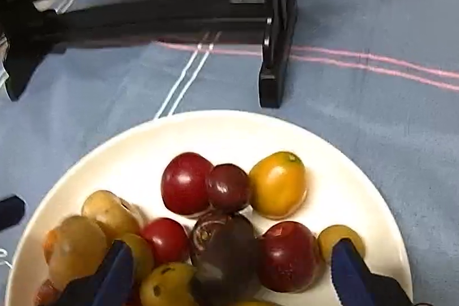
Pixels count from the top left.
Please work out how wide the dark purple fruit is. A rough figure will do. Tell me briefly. Around 4 cm across.
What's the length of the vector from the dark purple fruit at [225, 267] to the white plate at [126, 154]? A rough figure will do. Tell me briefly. It comes to 13 cm.
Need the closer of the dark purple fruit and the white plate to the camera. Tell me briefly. Going with the dark purple fruit.
